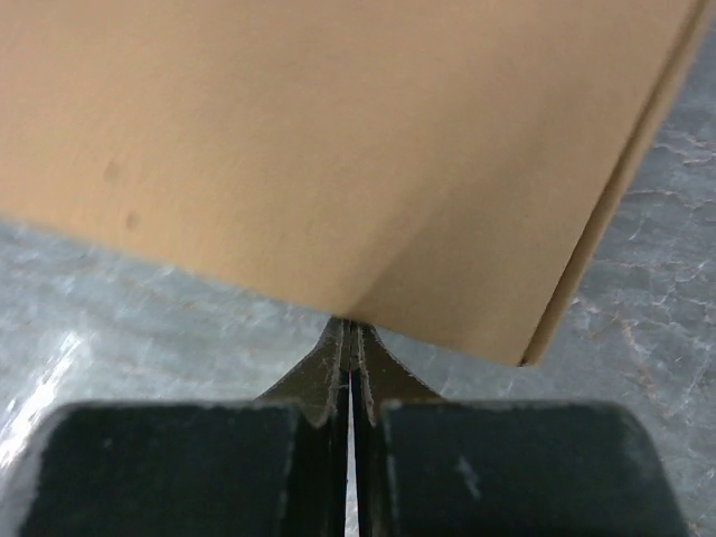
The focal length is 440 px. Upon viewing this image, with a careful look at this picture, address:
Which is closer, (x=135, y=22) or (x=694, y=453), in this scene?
(x=135, y=22)

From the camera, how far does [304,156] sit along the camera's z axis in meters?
0.127

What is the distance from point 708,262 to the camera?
150 millimetres

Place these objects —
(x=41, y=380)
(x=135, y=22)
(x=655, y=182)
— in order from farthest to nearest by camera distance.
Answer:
(x=41, y=380) → (x=655, y=182) → (x=135, y=22)

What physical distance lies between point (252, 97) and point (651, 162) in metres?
0.127

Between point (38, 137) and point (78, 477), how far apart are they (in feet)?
0.421

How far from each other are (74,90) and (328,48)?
0.239ft

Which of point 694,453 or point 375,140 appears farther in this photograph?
point 694,453

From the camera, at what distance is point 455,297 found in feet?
0.438

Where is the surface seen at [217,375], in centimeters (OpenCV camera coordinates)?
(-5.2, 4.0, 16.5)

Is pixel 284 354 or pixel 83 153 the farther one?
pixel 284 354

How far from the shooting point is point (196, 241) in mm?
131

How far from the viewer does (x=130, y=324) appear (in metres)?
0.160

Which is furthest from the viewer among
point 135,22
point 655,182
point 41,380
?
point 41,380

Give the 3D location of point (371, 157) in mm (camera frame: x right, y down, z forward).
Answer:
(5, -33, 128)

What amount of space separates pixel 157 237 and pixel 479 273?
97 millimetres

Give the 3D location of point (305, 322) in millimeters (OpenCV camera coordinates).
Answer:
(-18, 19, 158)

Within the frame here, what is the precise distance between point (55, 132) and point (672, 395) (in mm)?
229

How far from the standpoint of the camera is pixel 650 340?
6.26 inches

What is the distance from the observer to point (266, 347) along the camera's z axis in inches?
6.36

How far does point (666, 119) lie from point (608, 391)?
0.322ft

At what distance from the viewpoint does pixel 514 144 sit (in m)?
0.127

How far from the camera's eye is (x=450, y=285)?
13.3 centimetres
